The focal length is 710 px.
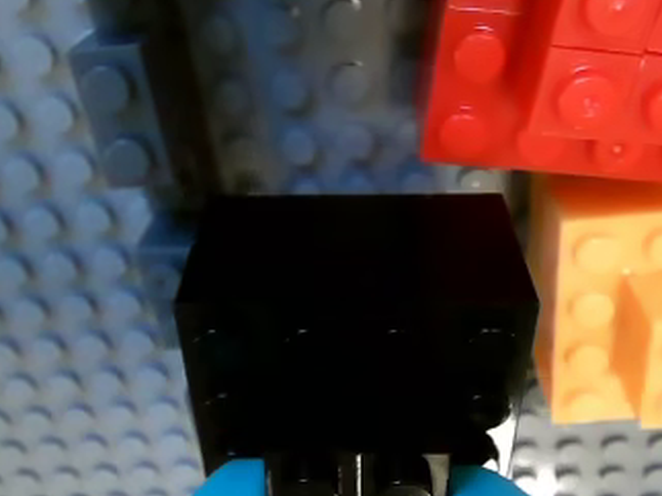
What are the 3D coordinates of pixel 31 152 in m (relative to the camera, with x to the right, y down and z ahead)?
(-0.043, -0.013, 0.102)

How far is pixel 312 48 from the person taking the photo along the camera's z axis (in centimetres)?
9.3

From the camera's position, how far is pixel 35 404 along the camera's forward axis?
126 millimetres

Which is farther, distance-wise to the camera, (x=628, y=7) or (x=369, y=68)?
(x=369, y=68)

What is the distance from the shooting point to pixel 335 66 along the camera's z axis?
0.094 m

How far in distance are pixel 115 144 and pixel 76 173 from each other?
0.087 ft

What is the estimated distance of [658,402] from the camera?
0.083 m

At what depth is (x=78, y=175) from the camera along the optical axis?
0.338 feet

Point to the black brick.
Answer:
(355, 343)

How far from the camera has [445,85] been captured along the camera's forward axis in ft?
0.245

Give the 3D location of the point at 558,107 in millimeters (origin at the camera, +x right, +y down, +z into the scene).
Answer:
(20, -12, 65)

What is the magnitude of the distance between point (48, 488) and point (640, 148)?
12.1 centimetres

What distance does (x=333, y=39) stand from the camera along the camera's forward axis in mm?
93

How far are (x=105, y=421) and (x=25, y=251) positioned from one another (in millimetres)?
36

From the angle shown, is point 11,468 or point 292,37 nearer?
point 292,37

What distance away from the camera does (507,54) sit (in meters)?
0.073

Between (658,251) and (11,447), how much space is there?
115mm

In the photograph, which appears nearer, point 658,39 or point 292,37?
point 658,39
